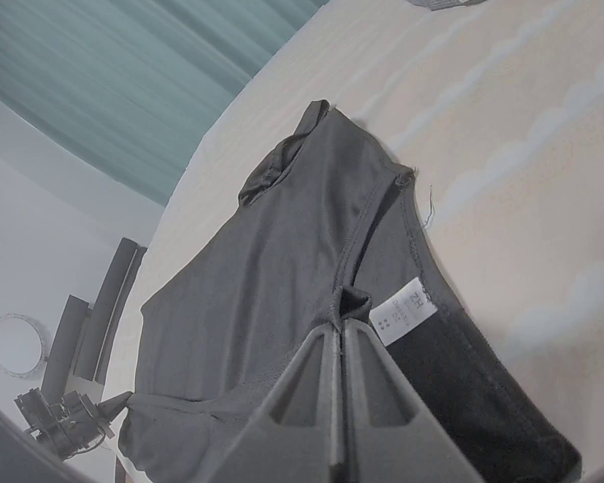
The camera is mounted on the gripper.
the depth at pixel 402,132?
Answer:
0.178 meters from the camera.
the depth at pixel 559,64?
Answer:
0.088 meters from the camera.
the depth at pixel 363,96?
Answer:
0.243 meters from the camera.
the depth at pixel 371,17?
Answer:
0.334 meters from the camera.
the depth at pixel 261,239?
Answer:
0.270 meters from the camera.
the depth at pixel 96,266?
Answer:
1.985 meters from the camera.
